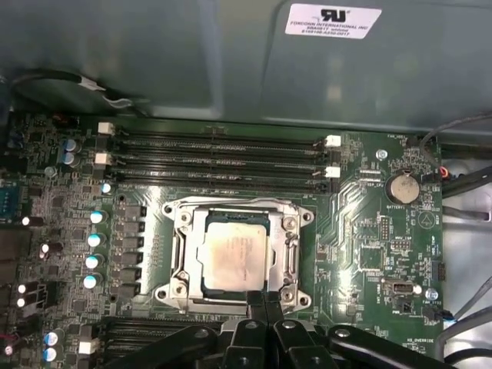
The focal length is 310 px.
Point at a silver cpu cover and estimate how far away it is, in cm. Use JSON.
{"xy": [226, 257], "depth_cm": 19.6}
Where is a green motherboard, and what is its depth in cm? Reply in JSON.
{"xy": [370, 264], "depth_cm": 20.6}
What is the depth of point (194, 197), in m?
0.206
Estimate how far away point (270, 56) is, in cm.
13.1
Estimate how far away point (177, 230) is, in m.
0.200
